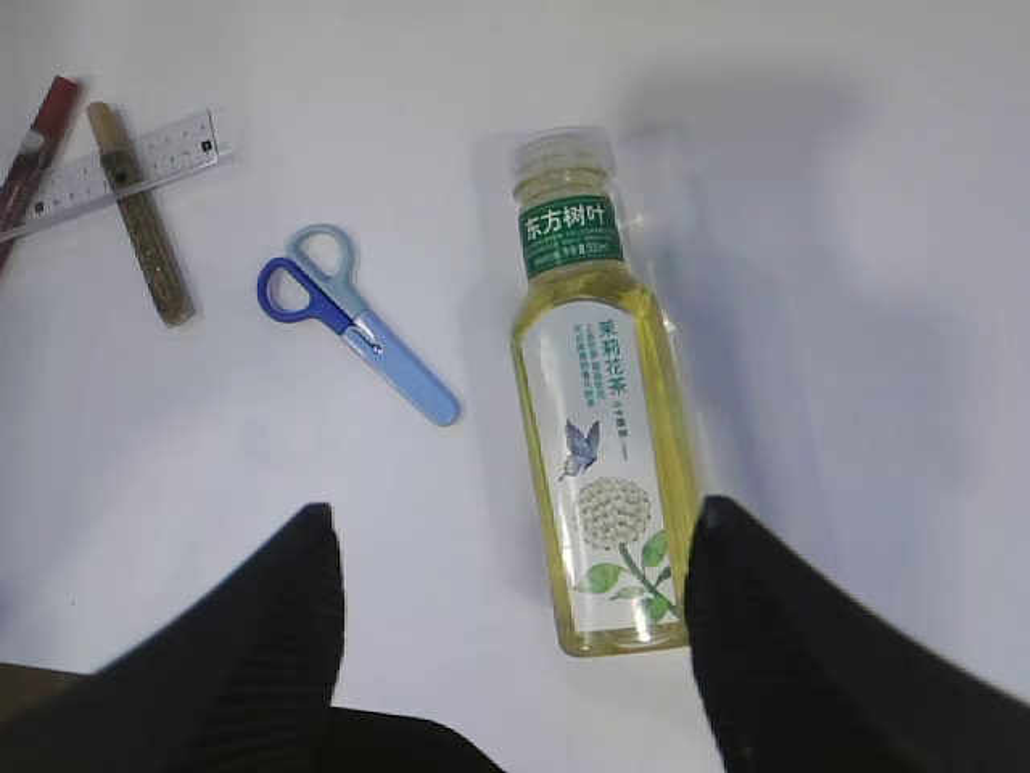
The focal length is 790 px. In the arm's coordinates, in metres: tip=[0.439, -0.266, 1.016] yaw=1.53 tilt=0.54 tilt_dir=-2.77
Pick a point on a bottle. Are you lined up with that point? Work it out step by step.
Bottle: at (596, 366)
Spot straight below the gripper: (612, 454)
Error right in the picture: about -0.005 m
Error up in the picture: about 0.032 m
Picture right, in the arm's axes = (cos(yaw), sin(yaw)) = (cos(1.53), sin(1.53)) = (0.041, 0.999)
Picture up, in the arm's axes = (-sin(yaw), cos(yaw)) = (-0.999, 0.041)
Move = error right * picture right + error up * picture up = -0.005 * (0.041, 0.999) + 0.032 * (-0.999, 0.041) = (-0.032, -0.004) m
Goal = tip + move = (0.439, -0.266) + (-0.032, -0.004) = (0.407, -0.270) m
Length of the move = sqrt((-0.032)^2 + (-0.004)^2) = 0.032 m
Lined up (within 0.02 m)? 0.032 >= 0.02, so no
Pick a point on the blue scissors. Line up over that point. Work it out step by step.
Blue scissors: at (338, 305)
Spot straight below the gripper: (612, 454)
Error right in the picture: about -0.136 m
Error up in the picture: about 0.067 m
Picture right, in the arm's axes = (cos(yaw), sin(yaw)) = (cos(1.53), sin(1.53)) = (0.041, 0.999)
Picture up, in the arm's axes = (-sin(yaw), cos(yaw)) = (-0.999, 0.041)
Move = error right * picture right + error up * picture up = -0.136 * (0.041, 0.999) + 0.067 * (-0.999, 0.041) = (-0.073, -0.133) m
Goal = tip + move = (0.439, -0.266) + (-0.073, -0.133) = (0.366, -0.399) m
Length of the move = sqrt((-0.073)^2 + (-0.133)^2) = 0.152 m
Lined up already (within 0.02 m)? 0.152 >= 0.02, so no
